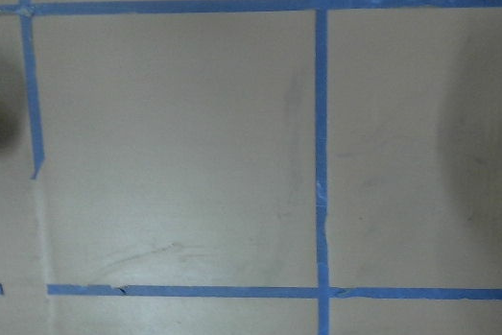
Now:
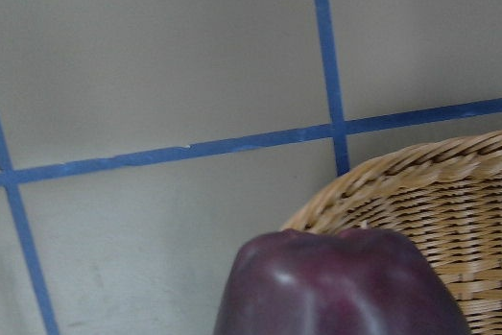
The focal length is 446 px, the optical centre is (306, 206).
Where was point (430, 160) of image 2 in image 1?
out of view
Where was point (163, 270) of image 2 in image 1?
[436, 111]
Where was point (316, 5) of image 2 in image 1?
out of view
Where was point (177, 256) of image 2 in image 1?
[452, 100]
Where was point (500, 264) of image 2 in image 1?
out of view
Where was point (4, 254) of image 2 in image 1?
[298, 76]
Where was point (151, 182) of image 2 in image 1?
[446, 25]
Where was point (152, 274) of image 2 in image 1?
[425, 114]
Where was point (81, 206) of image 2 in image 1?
[378, 39]
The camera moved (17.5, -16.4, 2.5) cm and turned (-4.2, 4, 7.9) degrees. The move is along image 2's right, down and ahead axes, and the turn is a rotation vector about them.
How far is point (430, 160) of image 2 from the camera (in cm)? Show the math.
Match in image 1: out of view, so can't triangulate
Depth ≈ 26.2 cm
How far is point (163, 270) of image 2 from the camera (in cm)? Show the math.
Match in image 1: (436, 111)
Lens distortion: small
With the camera's turn undone = (436, 111) rotated by (4.2, -4, -7.9) degrees = (389, 63)
Disparity in x = 389 - 163 = 226 px
Pixels from centre = 389 - 306 = 83 px
Depth = (focal length × move right - pixels from centre × move ahead) / disparity = (446 × 17.5 - 83 × 2.5) / 226 = (7805 - 207.5) / 226 = 7597.5 / 226 = 33.6 cm
